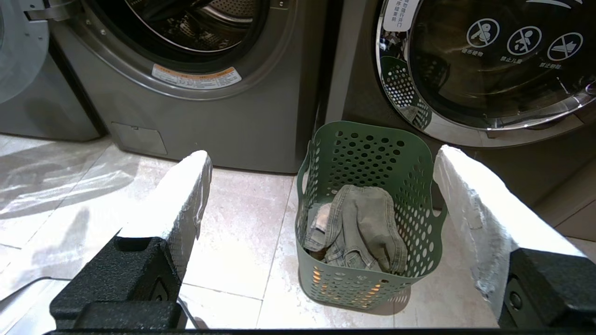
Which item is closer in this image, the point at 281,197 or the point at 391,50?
the point at 391,50

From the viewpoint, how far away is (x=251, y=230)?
0.907 meters

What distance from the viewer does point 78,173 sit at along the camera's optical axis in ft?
3.306

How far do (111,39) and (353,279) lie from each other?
0.807m

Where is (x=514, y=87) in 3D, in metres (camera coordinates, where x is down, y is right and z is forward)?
(-0.175, 0.461, 0.649)

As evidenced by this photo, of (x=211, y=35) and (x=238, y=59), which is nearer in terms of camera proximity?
(x=238, y=59)

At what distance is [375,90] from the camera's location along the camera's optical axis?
0.709 m

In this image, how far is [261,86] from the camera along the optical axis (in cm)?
77.5

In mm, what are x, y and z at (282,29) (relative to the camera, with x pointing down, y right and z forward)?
(-317, -41, 688)

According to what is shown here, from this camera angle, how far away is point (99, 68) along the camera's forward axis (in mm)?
793

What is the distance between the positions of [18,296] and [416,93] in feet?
3.583

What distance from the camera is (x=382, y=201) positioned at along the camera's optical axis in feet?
2.629

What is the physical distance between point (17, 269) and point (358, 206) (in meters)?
0.918

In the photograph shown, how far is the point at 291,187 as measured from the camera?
3.333ft

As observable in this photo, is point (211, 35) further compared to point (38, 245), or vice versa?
point (211, 35)

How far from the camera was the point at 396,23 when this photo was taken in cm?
58.4

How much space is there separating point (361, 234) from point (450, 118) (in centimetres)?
35.1
